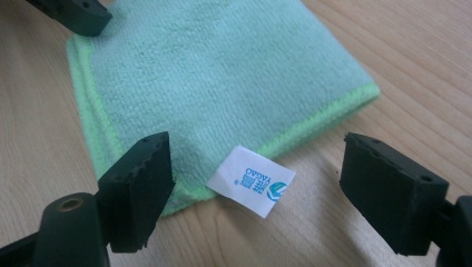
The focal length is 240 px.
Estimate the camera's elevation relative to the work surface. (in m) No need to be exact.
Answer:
0.11m
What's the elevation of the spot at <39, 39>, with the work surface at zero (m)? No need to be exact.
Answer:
0.00m
